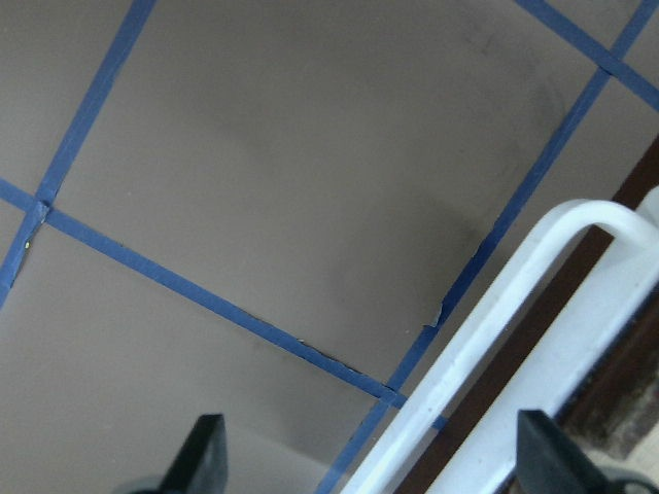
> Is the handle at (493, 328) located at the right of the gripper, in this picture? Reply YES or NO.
YES
